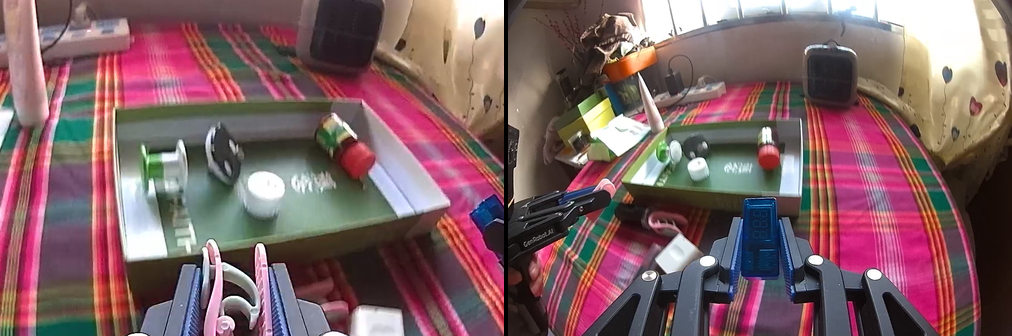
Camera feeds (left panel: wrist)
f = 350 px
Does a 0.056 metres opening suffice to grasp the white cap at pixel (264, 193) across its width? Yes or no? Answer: Yes.
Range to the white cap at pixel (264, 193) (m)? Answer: 0.237 metres.
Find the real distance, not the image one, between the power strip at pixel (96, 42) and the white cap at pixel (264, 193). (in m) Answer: 0.332 metres.
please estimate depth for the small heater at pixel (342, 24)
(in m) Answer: 0.416 metres.
